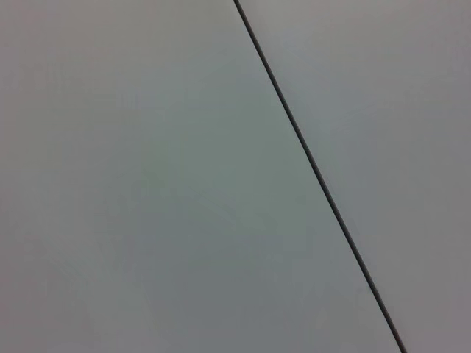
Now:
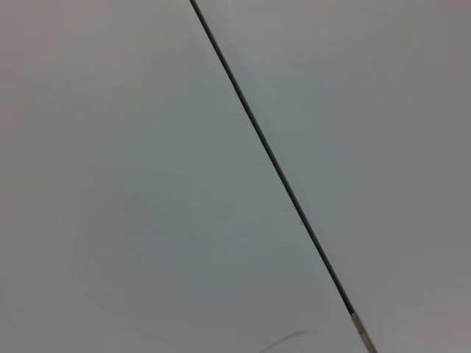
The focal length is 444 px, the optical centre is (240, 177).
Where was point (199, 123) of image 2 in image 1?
[273, 189]
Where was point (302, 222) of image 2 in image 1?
[371, 291]
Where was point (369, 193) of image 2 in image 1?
[440, 267]
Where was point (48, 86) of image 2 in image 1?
[142, 150]
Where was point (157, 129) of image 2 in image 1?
[235, 192]
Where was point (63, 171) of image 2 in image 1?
[150, 228]
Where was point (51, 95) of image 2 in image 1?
[144, 159]
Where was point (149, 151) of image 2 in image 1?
[226, 213]
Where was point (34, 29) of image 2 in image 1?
[133, 100]
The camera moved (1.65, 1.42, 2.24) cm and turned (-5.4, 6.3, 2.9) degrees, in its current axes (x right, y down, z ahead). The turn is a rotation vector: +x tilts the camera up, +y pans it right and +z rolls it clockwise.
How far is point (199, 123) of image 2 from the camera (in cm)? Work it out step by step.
Match in image 1: (273, 189)
Lens distortion: small
Without the rotation = (273, 189) rotated by (5.4, -6.3, -2.9) degrees = (224, 147)
Shift in x = 224 - 199 = 25 px
Pixels from centre = 224 - 240 = -16 px
Depth = (focal length * move right - pixels from centre * move ahead) / shift = (444 * 1.65 - (-16) * 2.24) / 25 = (732.6 - (-35.84)) / 25 = 768.44 / 25 = 30.7 cm
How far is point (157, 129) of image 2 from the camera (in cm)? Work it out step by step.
Match in image 1: (235, 192)
Lens distortion: small
Without the rotation = (235, 192) rotated by (5.4, -6.3, -2.9) degrees = (186, 152)
Shift in x = 186 - 157 = 29 px
Pixels from centre = 186 - 240 = -54 px
Depth = (focal length * move right - pixels from centre * move ahead) / shift = (444 * 1.65 - (-54) * 2.24) / 29 = (732.6 - (-120.96)) / 29 = 853.56 / 29 = 29.4 cm
